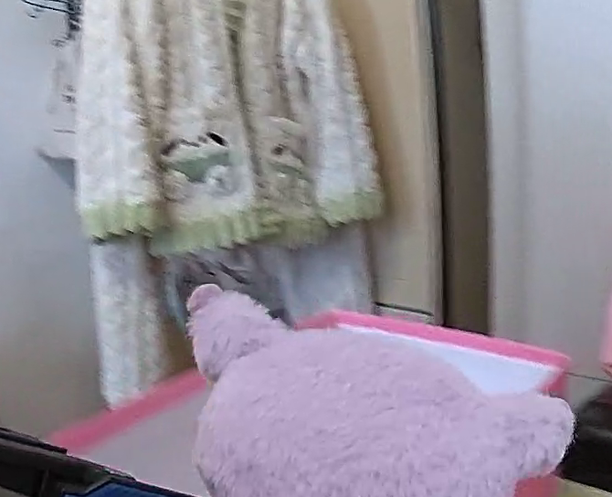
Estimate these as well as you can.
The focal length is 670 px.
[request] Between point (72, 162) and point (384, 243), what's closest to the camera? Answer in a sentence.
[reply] Point (384, 243) sits closer.
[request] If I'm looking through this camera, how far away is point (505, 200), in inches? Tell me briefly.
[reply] Maybe 44.1 inches.
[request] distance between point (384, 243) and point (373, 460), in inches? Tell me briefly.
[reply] Close to 50.8 inches.
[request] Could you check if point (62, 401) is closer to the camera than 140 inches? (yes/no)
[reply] yes
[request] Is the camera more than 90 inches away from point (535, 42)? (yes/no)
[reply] no
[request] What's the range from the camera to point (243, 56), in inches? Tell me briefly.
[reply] 46.0 inches.
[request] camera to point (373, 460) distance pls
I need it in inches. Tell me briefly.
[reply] About 5.0 inches.
